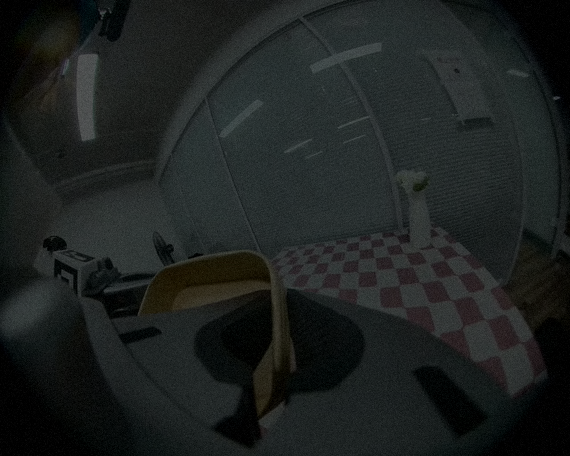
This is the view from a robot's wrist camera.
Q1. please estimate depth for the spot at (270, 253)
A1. 118.2 centimetres

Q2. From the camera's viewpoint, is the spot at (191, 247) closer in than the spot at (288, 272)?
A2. no

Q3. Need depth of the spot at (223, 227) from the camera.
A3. 137.7 centimetres

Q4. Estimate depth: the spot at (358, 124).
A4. 57.4 centimetres

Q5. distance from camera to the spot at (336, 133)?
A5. 64.5 centimetres

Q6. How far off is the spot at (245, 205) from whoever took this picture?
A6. 112.3 centimetres

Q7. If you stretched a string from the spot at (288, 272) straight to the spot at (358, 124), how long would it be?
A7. 88.1 centimetres

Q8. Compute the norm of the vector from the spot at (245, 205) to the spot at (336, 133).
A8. 86.8 centimetres

